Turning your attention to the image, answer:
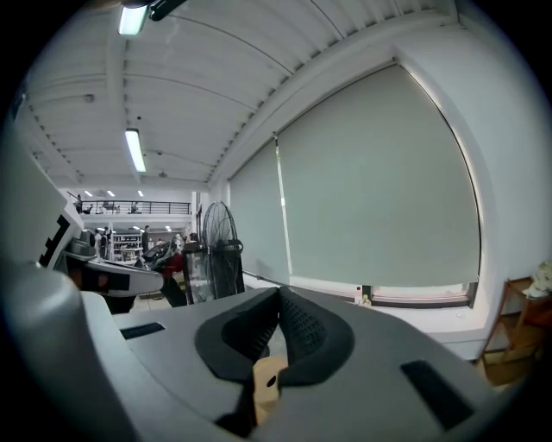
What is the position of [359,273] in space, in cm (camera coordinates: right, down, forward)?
(78.8, 50.6, 108.1)

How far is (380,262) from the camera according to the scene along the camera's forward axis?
3.091 ft

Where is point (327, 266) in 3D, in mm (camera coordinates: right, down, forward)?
(553, 505, 1339)

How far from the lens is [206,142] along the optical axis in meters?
2.425

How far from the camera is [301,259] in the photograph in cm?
161.2

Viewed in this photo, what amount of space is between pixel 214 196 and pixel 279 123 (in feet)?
9.884

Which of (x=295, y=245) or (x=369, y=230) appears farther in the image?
(x=295, y=245)

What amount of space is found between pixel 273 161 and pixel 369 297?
7.447ft

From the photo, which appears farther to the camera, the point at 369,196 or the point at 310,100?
the point at 310,100

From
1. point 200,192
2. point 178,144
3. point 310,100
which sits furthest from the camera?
point 200,192

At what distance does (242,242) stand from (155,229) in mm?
6788

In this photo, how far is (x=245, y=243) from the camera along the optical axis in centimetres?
277.4

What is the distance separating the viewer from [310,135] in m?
1.509

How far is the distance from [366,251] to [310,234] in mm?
649

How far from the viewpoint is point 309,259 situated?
1.522 meters

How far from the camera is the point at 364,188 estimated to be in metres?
1.060

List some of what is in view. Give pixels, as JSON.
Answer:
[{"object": "tan scrap", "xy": [267, 380]}]

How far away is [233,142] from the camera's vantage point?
100.72 inches
